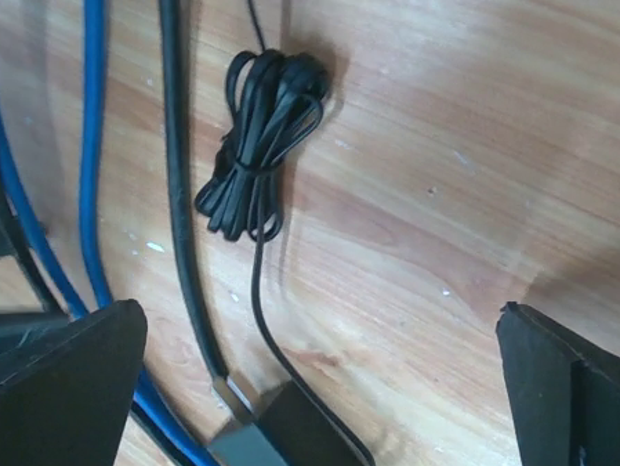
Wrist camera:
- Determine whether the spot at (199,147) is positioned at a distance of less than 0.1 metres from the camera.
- no
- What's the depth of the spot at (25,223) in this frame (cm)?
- That's 25 centimetres.
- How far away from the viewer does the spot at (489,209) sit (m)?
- Roughly 0.15 metres.
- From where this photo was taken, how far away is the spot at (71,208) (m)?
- 0.24 metres or so.
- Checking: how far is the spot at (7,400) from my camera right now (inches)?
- 4 inches.
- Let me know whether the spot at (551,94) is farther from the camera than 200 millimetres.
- no
